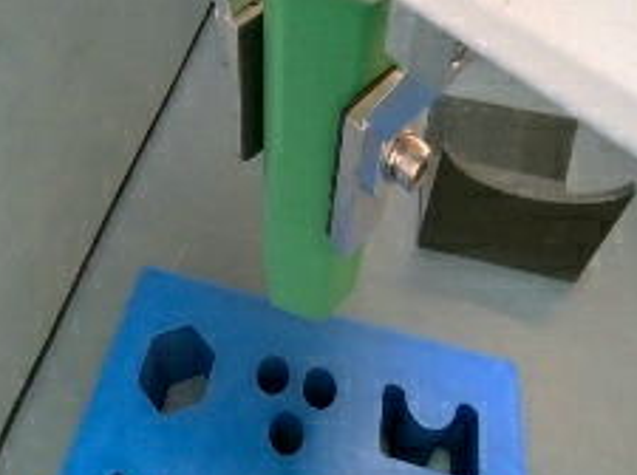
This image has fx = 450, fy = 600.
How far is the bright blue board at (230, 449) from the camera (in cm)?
23.3
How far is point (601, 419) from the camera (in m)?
0.283
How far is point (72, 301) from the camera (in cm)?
33.2
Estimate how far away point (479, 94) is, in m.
0.437
